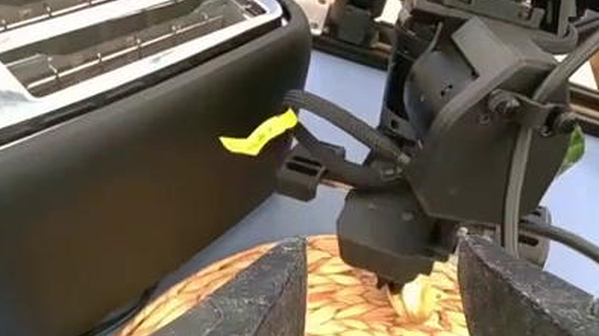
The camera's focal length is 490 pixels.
which one is more distant point (540,176) or point (155,80)
a) point (540,176) b) point (155,80)
-> b)
which one is more distant point (270,303) or point (266,37)
a) point (266,37) b) point (270,303)
-> a)
What's the as-the-crow-flies distance from point (266,37) to point (540,176)?
a) 0.080 m b) 0.115 m c) 0.166 m
-> c)
Find the distance between point (97,267) and the camera.
a) 0.136 m b) 0.285 m c) 0.412 m d) 0.197 m
-> b)
If you stretched a string from point (270,303) straight to point (97,267), how long would it be?
a) 0.431 m b) 0.242 m
-> b)
